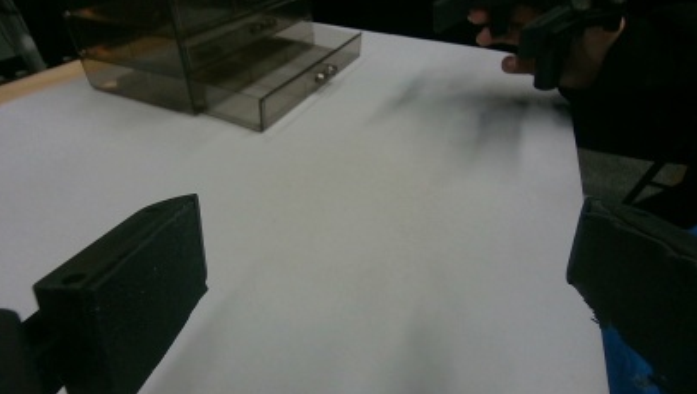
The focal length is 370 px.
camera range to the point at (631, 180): 1317 millimeters
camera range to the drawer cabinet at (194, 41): 315 millimeters
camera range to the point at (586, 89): 367 millimeters
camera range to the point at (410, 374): 167 millimeters
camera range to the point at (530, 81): 443 millimeters
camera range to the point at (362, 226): 239 millimeters
